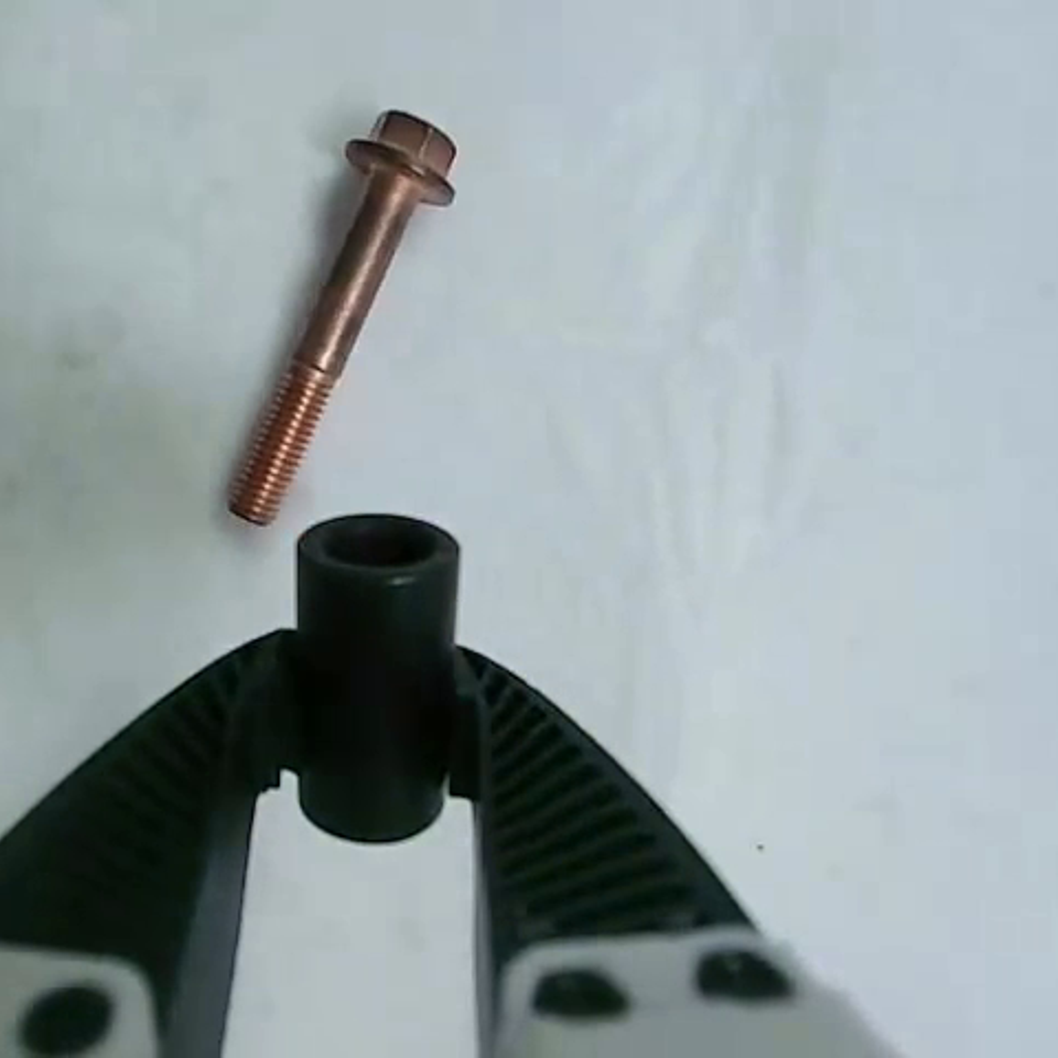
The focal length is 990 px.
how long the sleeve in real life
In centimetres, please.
4.2 cm
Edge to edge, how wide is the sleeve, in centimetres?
2.0 cm
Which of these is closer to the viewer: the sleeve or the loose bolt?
the sleeve
